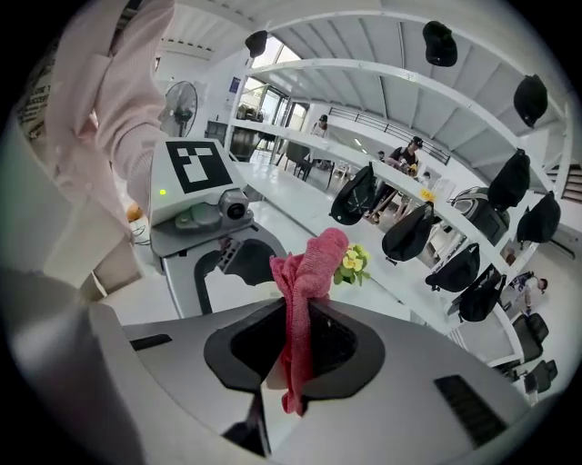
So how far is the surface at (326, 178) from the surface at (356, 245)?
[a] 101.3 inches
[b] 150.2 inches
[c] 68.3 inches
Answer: [b]
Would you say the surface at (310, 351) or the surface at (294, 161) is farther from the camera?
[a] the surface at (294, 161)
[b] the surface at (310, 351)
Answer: [a]
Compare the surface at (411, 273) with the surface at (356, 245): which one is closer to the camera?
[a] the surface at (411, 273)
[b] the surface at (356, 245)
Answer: [b]
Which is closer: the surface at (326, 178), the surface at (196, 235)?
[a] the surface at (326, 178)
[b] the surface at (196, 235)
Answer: [b]
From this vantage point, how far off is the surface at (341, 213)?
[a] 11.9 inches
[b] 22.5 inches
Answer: [b]
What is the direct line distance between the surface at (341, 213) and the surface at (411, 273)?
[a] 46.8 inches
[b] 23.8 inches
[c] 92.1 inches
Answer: [b]
